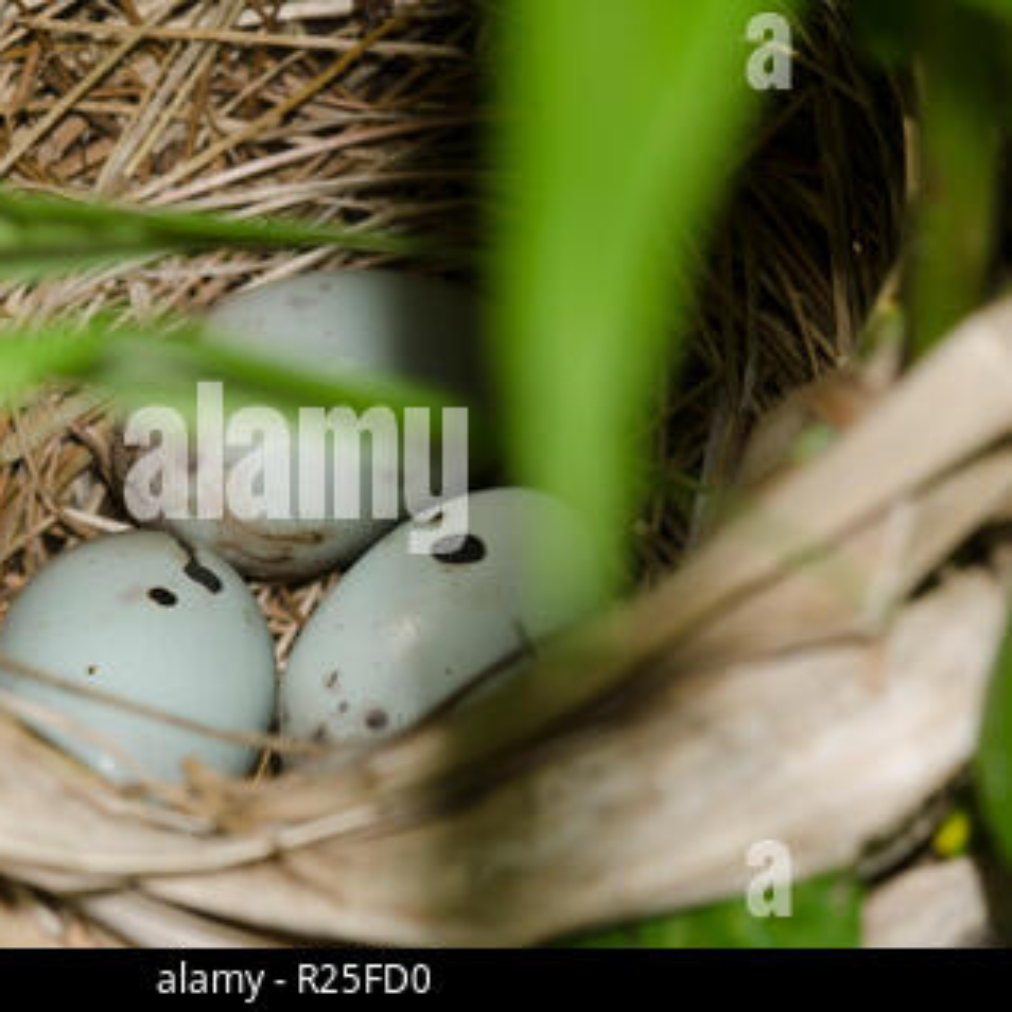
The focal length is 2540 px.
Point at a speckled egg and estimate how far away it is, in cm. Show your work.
Location: (338, 348)
Opposite edges: (246, 574), (396, 275)
Span in the image = sqrt((396 - 246)^2 + (574 - 275)^2) = 335 px
Actual span ≈ 2.0 cm
Distance from the camera = focal length * actual span / span in the image = 2540 * 2.0 / 335 = 15.2 cm
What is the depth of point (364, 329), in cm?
15.1
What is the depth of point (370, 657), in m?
0.140
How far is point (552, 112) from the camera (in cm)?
6.7
